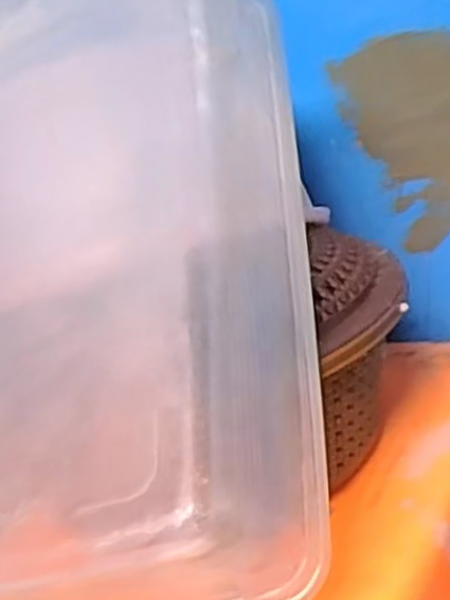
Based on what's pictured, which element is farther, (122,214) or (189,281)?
(122,214)

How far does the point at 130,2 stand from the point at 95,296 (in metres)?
0.128

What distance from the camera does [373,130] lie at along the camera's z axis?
0.518m

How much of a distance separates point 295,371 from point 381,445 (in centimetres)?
12.8

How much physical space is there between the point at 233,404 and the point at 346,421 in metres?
0.125

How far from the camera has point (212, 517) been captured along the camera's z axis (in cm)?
24.9

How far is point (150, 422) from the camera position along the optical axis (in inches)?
10.33

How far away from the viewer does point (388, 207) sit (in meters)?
0.528

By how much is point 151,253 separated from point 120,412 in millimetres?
60

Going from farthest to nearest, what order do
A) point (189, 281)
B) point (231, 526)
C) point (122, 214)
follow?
point (122, 214), point (189, 281), point (231, 526)

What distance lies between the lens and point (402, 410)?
0.458 meters

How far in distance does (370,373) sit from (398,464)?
0.058 m

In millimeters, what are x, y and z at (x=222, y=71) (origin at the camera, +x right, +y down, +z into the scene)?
(0, -87, 344)

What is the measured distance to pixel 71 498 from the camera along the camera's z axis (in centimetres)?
26.2

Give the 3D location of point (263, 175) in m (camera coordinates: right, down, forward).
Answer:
(0.016, -0.050, 0.353)

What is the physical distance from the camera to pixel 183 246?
295 millimetres

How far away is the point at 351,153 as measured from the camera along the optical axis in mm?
523

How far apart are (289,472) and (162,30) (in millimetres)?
176

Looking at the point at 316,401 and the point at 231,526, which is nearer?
the point at 231,526

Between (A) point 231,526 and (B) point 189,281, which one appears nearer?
(A) point 231,526

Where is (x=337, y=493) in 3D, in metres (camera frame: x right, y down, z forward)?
(0.055, 0.094, 0.394)

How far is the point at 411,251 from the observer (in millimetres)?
534

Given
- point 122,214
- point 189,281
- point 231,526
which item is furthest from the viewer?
point 122,214
